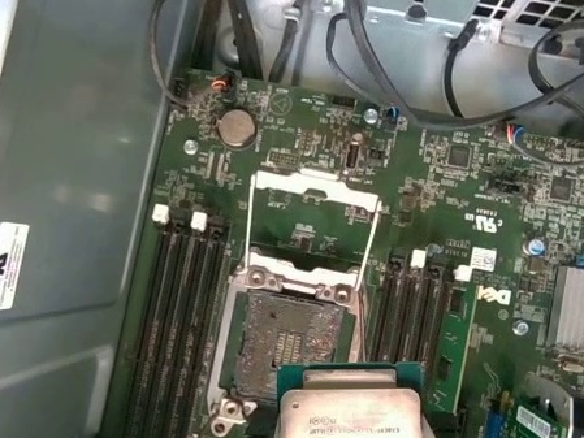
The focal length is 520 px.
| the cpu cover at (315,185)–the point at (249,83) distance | 68 millimetres. |
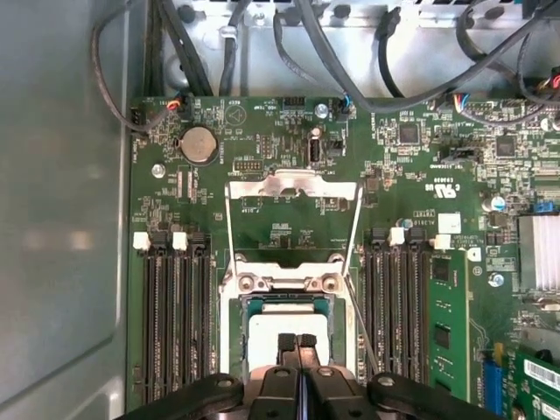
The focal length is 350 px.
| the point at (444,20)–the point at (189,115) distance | 176 millimetres. |
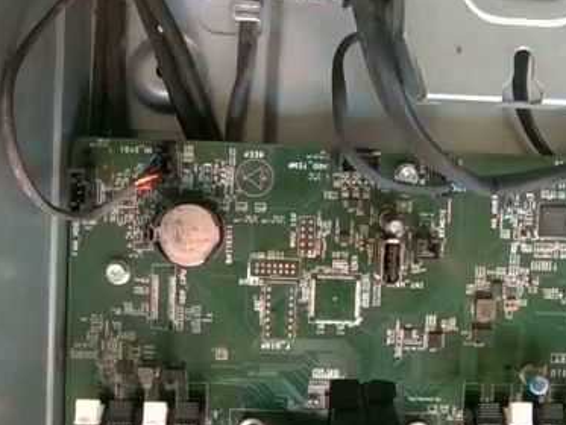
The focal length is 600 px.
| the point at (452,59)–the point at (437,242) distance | 94 millimetres. |
